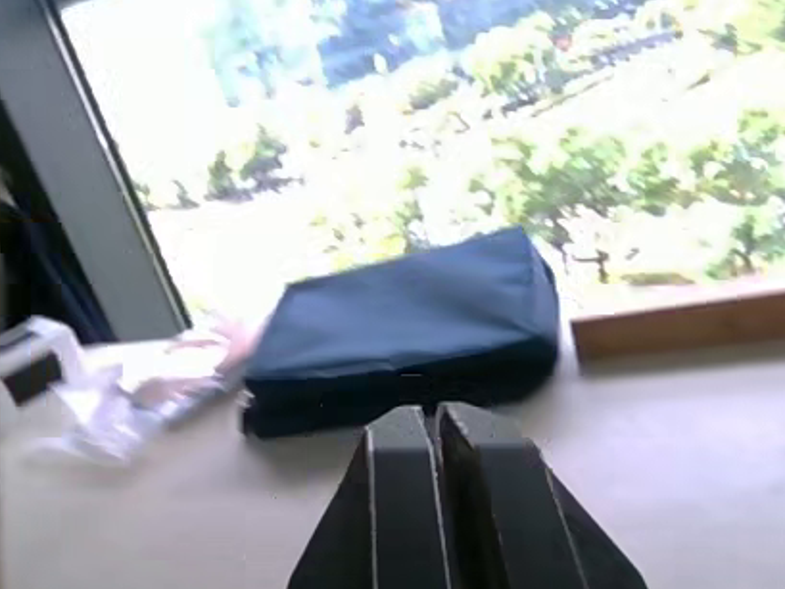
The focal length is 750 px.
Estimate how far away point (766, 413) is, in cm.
38.3
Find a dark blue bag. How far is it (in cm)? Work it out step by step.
Position in the image: (407, 332)
Endpoints: (244, 381), (557, 303)
Size in pixels = √((557 - 244)² + (381 - 303)²) = 323 px
Actual size ≈ 22.5 cm
Depth = focal length × actual size / size in pixels = 750 × 22.5 / 323 = 52.2 cm
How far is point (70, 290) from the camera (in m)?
1.01
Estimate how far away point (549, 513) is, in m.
0.07
